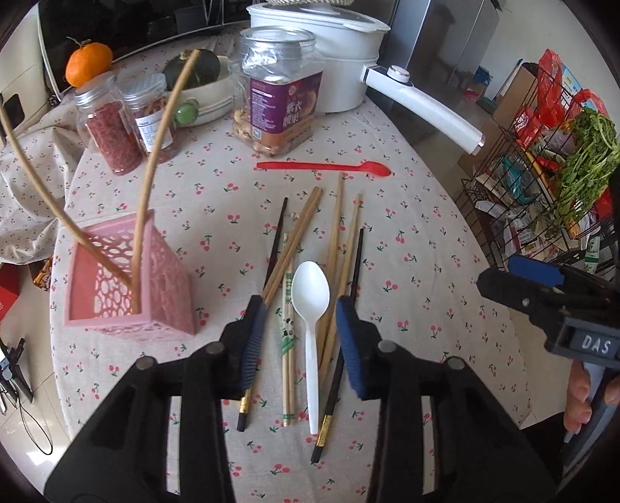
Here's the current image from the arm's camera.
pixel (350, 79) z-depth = 0.296 m.
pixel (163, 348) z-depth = 0.182 m.
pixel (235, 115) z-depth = 0.291 m.
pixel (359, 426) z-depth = 0.165 m.
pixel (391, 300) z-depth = 0.229 m.
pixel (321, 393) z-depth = 0.180 m.
